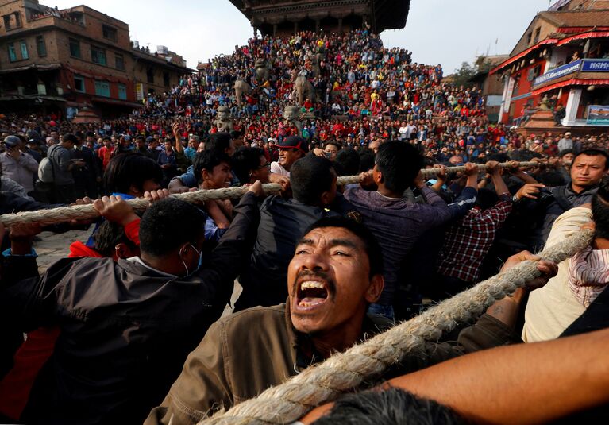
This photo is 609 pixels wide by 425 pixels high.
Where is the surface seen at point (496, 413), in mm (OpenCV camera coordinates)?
(335, 351, 533)

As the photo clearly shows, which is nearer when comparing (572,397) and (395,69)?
(572,397)

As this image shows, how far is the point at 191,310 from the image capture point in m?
1.48

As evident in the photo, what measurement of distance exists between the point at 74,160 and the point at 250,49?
24.6 m

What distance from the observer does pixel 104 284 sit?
1.41m

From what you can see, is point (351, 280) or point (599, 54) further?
point (599, 54)

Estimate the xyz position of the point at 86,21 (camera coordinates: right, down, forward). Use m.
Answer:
(-22.01, -19.28, 30.88)

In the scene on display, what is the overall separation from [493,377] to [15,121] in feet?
106

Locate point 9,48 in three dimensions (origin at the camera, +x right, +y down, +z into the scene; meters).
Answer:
(-29.56, -16.49, 30.62)

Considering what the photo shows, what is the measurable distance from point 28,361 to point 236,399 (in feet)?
4.24

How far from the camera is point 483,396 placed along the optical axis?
54 centimetres

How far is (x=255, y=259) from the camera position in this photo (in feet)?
7.67

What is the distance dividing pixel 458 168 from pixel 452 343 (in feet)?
7.17

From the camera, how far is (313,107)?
19281 mm

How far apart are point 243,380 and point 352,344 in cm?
51

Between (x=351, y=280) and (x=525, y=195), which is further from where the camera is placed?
(x=525, y=195)

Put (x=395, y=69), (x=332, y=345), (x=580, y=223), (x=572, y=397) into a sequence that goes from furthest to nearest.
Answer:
(x=395, y=69) > (x=580, y=223) > (x=332, y=345) > (x=572, y=397)

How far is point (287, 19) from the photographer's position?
30188 mm

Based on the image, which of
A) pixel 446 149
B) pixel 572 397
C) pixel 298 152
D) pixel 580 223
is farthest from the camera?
pixel 446 149

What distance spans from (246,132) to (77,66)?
2401 cm

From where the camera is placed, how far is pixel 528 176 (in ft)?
12.0

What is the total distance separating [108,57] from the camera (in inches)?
1292

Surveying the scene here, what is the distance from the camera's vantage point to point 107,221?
1.94 m
